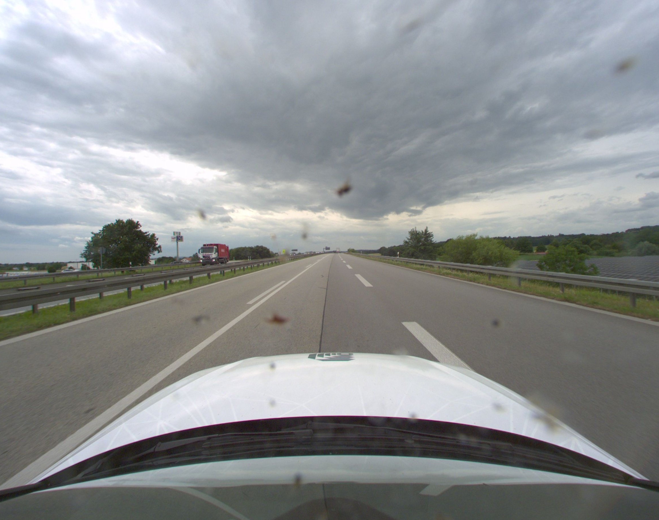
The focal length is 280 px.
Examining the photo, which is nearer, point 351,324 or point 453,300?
point 351,324

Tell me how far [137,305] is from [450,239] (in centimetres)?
2339

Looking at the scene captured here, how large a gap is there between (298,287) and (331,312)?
475 cm

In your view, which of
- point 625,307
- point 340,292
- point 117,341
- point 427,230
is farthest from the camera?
point 427,230

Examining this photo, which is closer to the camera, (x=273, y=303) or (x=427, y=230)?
(x=273, y=303)

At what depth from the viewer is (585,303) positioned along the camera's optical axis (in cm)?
722

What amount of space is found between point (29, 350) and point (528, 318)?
8908mm

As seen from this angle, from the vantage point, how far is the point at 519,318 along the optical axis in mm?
5967

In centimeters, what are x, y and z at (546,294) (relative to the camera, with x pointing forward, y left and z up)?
(853, -662, -104)

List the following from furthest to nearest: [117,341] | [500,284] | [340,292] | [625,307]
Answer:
[500,284], [340,292], [625,307], [117,341]

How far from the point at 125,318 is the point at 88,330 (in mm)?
744

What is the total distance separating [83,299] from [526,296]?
14109 millimetres

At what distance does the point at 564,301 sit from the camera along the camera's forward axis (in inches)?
306

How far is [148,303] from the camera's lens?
809cm

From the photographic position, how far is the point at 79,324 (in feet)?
19.1

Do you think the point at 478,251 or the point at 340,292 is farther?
the point at 478,251

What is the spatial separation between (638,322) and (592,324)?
3.29ft

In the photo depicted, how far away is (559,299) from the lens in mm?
7984

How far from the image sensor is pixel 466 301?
7.86 metres

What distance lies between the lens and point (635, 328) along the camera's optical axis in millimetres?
5112

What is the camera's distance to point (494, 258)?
2272 cm

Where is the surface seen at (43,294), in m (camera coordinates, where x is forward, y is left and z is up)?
(6.18, 6.43, -0.75)

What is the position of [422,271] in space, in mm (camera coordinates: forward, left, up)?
(18625, -6202, -766)
